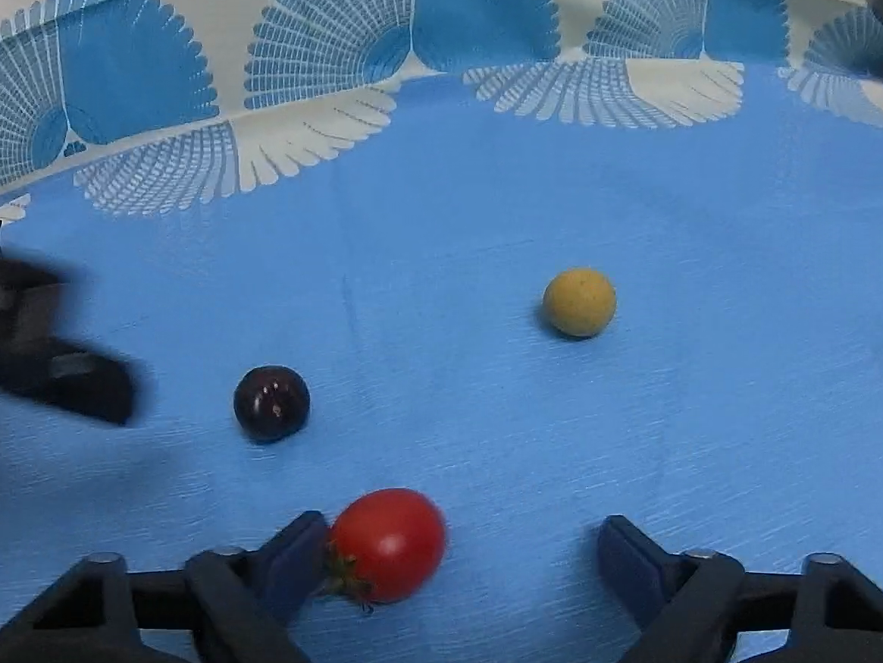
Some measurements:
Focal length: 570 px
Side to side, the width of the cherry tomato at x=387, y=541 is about 0.030 meters.
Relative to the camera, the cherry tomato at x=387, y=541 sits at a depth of 0.136 meters.
